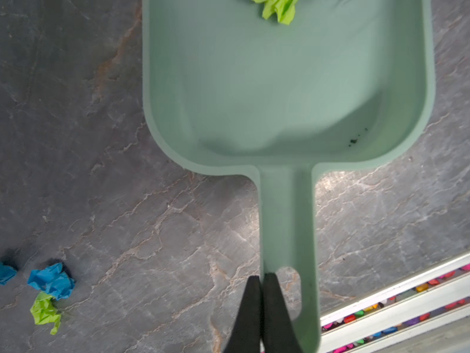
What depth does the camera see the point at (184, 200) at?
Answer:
~16.6 centimetres
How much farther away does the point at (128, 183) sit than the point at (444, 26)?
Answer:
~6.4 centimetres
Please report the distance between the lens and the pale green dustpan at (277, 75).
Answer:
~12.0 centimetres
